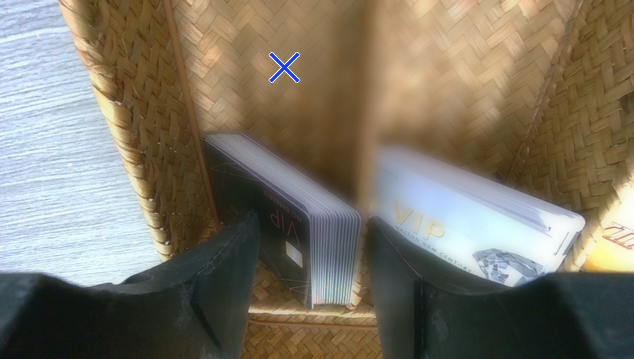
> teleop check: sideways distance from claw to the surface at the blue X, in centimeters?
left by 1.3 centimetres
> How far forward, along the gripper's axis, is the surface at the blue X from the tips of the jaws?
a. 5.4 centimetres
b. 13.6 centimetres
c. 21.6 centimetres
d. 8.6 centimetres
a
